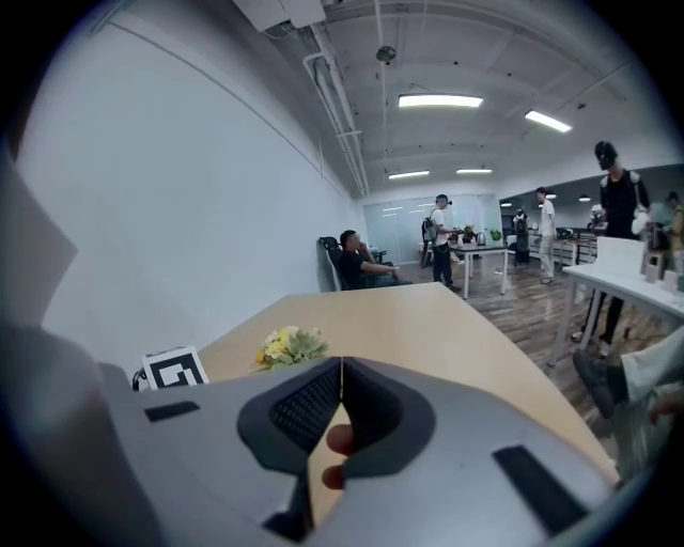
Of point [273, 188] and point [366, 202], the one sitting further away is point [366, 202].
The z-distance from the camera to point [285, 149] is 1.23 meters.
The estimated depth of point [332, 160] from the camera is 2.75 meters.
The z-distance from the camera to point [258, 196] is 0.91 meters.
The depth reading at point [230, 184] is 0.69 meters.
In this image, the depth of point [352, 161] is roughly 2.79 meters.
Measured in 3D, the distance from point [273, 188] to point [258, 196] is 0.21 meters.
